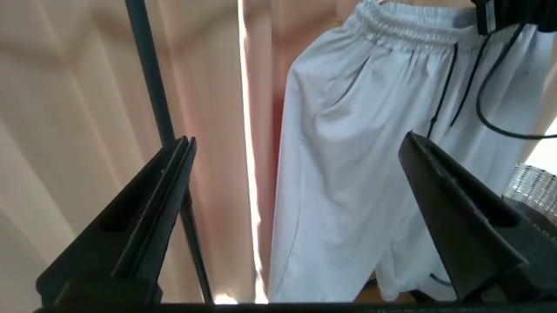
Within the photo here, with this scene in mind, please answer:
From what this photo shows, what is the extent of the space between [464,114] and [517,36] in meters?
0.117

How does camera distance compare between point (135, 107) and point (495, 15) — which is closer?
point (495, 15)

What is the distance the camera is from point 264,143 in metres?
0.630

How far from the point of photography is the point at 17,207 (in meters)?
0.497

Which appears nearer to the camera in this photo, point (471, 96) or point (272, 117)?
point (471, 96)

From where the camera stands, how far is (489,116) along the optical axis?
0.423m

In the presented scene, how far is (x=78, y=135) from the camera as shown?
0.471m

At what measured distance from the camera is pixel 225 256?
87.6 cm

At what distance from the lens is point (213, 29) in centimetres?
45.0

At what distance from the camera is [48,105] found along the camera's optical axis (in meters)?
0.425

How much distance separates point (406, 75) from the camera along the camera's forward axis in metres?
0.376

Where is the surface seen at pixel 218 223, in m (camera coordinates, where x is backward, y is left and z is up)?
(-0.791, 0.159, -0.192)

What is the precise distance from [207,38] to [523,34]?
0.449 meters

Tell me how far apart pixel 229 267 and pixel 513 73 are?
85.8 centimetres

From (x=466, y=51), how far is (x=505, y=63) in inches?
2.52

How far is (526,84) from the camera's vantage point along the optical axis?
1.358 ft

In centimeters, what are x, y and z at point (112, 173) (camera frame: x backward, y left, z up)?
(-54.0, 31.4, -3.4)

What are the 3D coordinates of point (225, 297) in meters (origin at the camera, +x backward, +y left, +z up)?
(-1.008, 0.179, -0.513)

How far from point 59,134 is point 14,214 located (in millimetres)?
189

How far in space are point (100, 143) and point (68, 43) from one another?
17.2 centimetres
